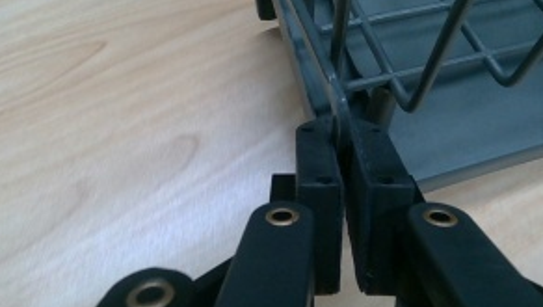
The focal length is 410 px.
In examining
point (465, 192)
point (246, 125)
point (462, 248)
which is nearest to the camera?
point (462, 248)

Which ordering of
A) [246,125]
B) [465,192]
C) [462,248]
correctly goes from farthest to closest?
[246,125]
[465,192]
[462,248]

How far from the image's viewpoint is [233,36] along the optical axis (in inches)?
6.94

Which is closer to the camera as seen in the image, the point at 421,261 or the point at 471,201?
the point at 421,261

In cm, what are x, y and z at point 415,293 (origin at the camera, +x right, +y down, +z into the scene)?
(2.5, 2.4, 7.1)

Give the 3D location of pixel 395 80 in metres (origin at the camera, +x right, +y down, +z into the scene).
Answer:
(0.037, -0.022, 0.117)

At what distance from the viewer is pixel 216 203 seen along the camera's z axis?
145 millimetres

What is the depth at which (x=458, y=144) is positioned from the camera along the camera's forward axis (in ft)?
0.420

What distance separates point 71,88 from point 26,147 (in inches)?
1.14

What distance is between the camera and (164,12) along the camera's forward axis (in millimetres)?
185

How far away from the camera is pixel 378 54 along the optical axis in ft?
0.417

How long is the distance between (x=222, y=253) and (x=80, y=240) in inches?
1.91

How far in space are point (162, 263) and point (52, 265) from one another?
0.036 meters

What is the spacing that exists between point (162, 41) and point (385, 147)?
12.5 cm

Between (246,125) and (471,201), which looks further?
(246,125)

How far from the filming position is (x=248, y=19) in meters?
0.180

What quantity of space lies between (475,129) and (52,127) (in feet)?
0.512

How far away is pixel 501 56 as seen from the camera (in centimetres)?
14.0

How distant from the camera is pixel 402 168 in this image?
0.080 m

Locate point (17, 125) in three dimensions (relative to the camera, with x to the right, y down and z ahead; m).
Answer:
(-0.099, -0.011, 0.163)

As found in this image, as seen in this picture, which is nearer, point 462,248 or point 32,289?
point 462,248

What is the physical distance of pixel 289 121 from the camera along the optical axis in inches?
6.16

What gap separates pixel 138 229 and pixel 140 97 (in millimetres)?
54
